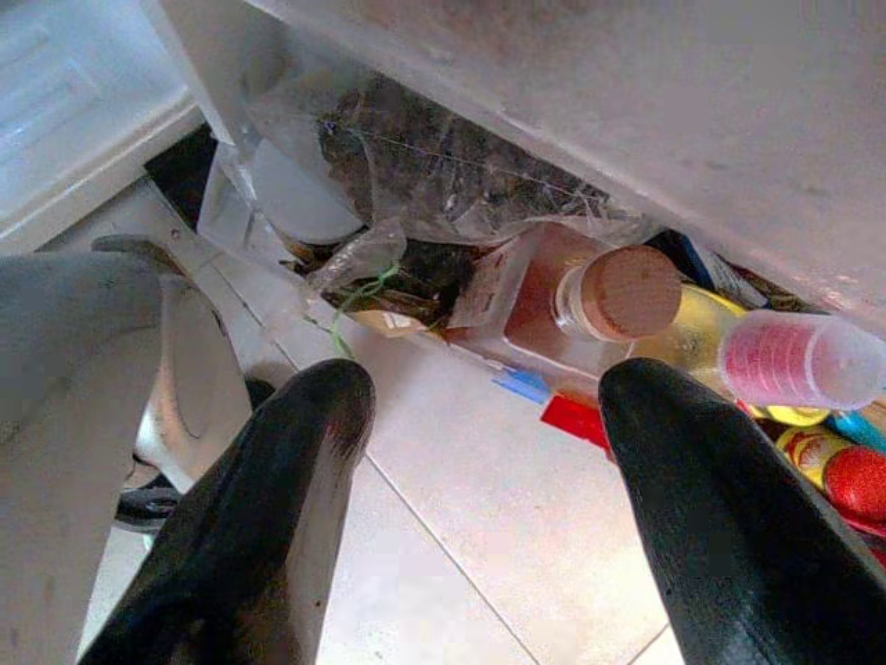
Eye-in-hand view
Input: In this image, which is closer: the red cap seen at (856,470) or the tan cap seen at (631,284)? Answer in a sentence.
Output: The tan cap is closer to the camera.
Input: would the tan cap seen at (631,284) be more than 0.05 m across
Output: Nope.
